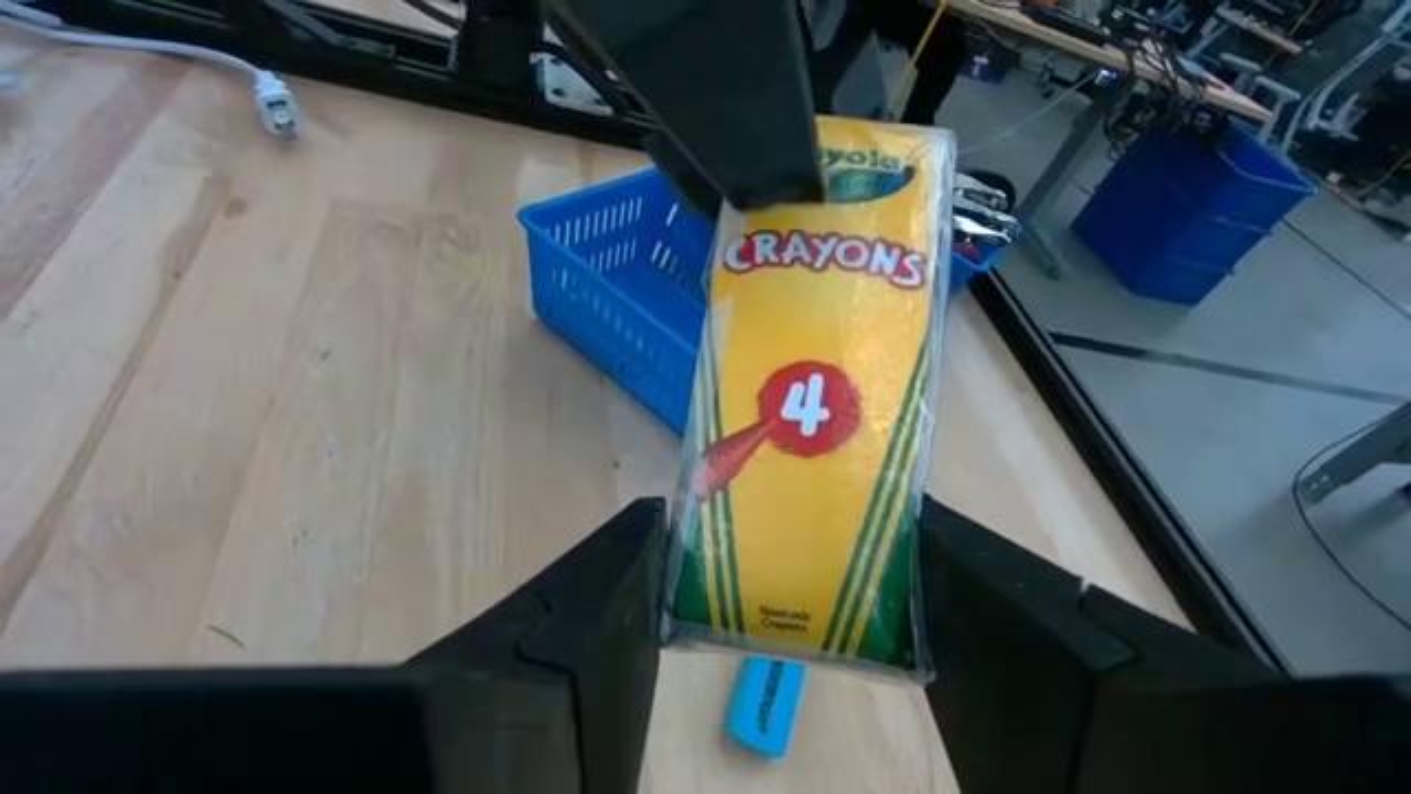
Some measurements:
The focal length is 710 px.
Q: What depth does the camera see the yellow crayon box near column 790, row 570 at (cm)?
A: 9.3 centimetres
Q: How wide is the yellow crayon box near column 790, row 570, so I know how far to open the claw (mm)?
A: 35 millimetres
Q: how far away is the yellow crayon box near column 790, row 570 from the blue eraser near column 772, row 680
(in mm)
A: 186 millimetres
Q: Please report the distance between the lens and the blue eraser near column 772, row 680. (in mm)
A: 260 millimetres
